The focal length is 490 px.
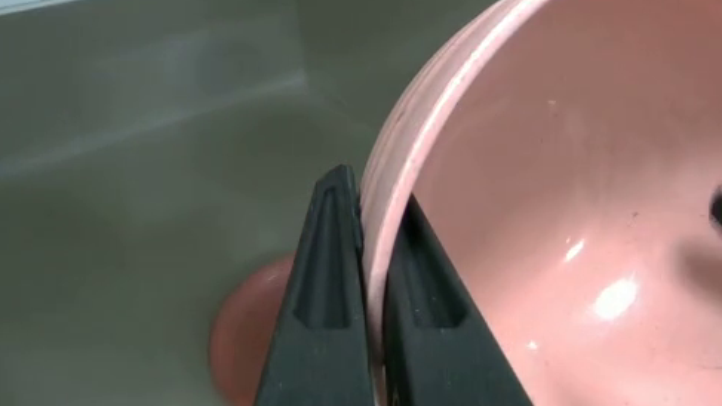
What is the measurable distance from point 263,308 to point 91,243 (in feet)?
0.678

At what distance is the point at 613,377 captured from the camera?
16.1 centimetres

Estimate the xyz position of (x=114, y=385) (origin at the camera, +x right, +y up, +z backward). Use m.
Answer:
(-0.179, -0.134, -0.342)

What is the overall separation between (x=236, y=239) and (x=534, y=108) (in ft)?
1.221

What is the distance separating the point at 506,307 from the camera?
0.548ft

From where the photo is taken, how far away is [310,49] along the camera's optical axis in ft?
2.107

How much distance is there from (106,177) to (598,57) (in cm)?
53.6

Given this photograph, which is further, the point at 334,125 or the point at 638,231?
the point at 334,125

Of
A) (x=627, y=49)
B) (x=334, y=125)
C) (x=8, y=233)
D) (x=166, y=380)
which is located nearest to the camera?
(x=627, y=49)

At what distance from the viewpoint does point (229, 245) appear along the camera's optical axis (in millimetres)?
467

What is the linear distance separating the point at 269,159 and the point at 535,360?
46.6 cm

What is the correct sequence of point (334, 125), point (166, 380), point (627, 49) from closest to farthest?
point (627, 49)
point (166, 380)
point (334, 125)

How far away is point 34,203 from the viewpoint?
50.1cm

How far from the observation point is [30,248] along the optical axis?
0.448 m

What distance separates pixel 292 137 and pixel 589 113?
49.0cm

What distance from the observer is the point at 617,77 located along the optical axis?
0.148 m

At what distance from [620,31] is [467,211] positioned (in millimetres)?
63

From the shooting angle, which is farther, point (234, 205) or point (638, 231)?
point (234, 205)

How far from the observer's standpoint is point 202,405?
33.4cm

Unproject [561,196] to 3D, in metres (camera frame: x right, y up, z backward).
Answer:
(0.067, 0.002, -0.168)

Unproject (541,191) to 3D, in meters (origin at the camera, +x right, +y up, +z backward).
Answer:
(0.060, 0.003, -0.166)

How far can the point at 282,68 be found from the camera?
65.5cm

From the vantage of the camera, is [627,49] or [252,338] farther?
[252,338]
